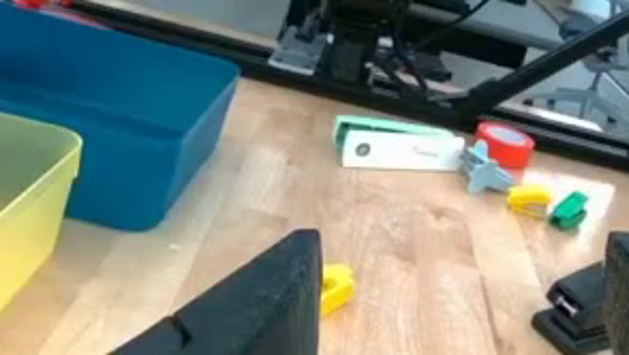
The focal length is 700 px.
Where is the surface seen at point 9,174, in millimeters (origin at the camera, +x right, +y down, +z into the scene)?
(-171, -3, 413)

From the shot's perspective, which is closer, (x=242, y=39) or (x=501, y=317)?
(x=501, y=317)

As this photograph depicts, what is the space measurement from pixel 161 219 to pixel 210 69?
0.549 ft

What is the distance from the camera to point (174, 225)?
467mm

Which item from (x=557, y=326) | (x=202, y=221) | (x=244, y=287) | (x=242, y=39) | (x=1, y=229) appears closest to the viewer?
(x=244, y=287)

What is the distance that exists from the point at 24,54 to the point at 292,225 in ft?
0.92

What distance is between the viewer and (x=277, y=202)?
0.52 metres

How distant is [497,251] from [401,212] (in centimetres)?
8.1

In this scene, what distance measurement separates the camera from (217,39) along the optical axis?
2.635ft

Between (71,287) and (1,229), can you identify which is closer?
(1,229)

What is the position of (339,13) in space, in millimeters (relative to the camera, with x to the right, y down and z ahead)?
(28, -176, 738)

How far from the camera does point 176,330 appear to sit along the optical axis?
0.07 meters

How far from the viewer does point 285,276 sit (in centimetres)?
8.9

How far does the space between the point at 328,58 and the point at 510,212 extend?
0.28 metres

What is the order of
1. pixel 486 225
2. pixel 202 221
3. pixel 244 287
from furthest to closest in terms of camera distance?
pixel 486 225
pixel 202 221
pixel 244 287

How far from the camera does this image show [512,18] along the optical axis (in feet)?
3.66

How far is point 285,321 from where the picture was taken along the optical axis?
85 millimetres

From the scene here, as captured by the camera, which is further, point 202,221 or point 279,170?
point 279,170

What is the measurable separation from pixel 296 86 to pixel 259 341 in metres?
0.70

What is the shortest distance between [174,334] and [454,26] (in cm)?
97.8

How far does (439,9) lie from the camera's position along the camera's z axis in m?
1.01

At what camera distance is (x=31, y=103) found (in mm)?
583

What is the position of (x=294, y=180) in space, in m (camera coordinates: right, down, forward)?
(-0.015, 0.002, 0.563)
